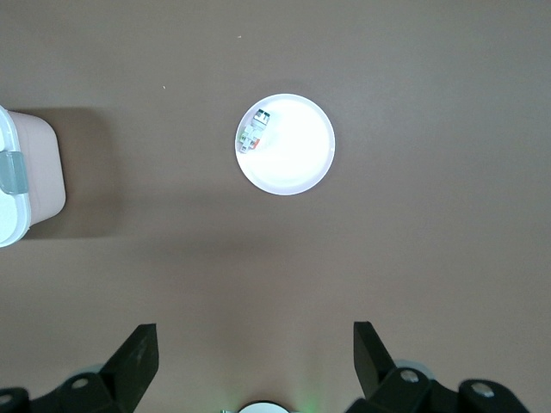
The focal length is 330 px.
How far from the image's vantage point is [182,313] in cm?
70.4

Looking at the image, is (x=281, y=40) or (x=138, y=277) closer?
(x=281, y=40)

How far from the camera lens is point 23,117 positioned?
1.861 feet

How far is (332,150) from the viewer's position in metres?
0.618

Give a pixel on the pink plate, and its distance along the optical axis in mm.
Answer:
[286,144], 627 mm

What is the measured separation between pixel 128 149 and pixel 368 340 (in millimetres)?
632

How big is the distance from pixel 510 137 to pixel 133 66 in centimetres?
71.4

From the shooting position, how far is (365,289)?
0.676 metres

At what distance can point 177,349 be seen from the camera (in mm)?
720

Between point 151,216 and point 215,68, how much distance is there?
0.313 meters

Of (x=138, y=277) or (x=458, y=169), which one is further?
(x=138, y=277)

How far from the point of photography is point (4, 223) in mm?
517

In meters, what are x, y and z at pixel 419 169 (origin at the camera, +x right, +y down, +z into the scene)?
(0.269, -0.074, 0.628)

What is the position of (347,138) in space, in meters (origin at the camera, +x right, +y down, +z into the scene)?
(0.131, -0.131, 0.624)

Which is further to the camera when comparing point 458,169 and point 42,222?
point 42,222

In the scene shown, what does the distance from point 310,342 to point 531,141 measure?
1.898 feet

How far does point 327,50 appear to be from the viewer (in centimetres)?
59.7

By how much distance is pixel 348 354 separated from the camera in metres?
0.704
